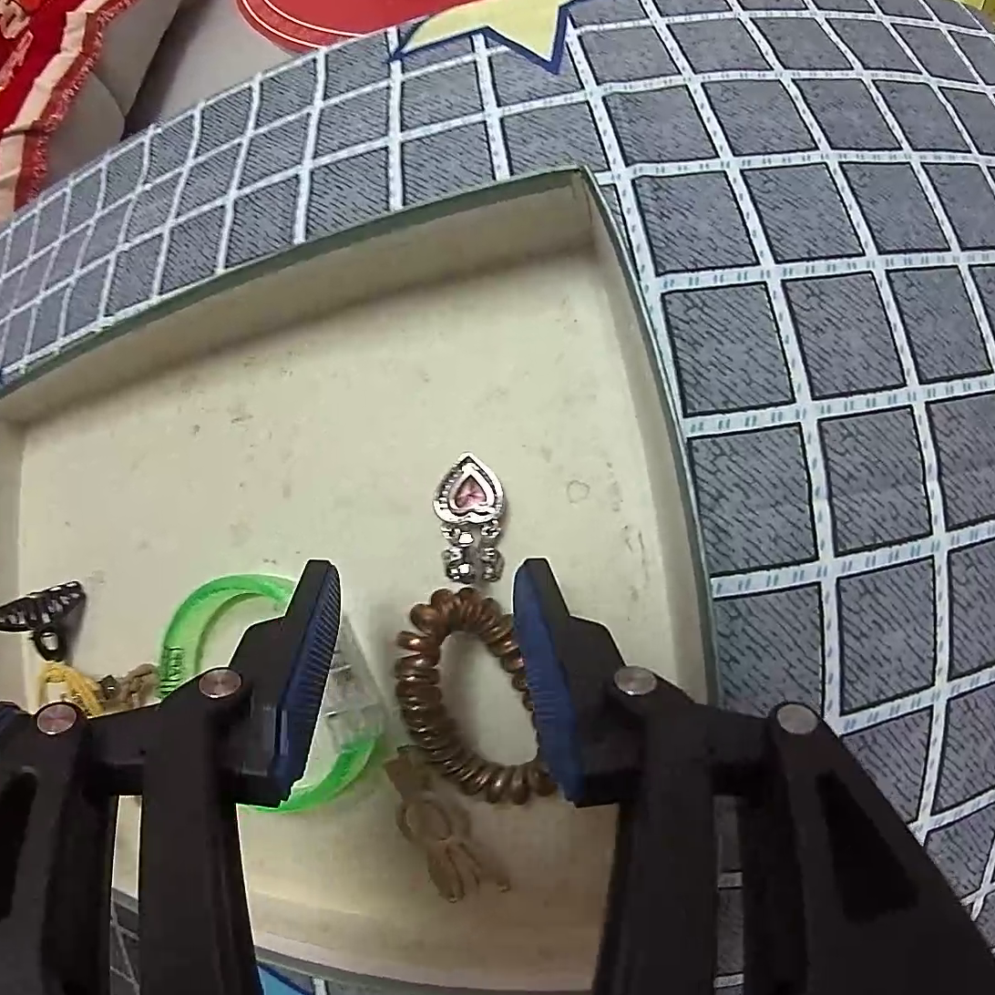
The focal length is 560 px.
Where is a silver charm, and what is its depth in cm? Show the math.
Location: (471, 495)
Edge pixels: (438, 518), (503, 518)
Apparent span = 503 − 438 = 65 px
Actual span ≈ 1.7 cm
Depth = focal length × actual span ÷ apparent span = 560 × 1.7 ÷ 65 = 14.6 cm
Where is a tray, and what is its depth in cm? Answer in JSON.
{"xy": [273, 420], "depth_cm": 17.9}
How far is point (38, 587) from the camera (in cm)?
21.0
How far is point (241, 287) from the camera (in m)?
0.164
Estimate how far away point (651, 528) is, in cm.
13.2
